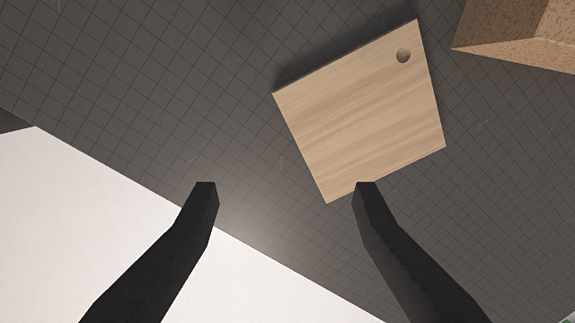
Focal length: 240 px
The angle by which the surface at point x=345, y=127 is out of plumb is 90 degrees.
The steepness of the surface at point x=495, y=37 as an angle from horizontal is 90 degrees.
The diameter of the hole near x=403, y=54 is 0.4 inches.
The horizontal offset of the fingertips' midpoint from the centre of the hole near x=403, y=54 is 4.4 inches.
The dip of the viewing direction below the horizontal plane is 69 degrees.
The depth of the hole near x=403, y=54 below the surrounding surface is 0.2 inches.
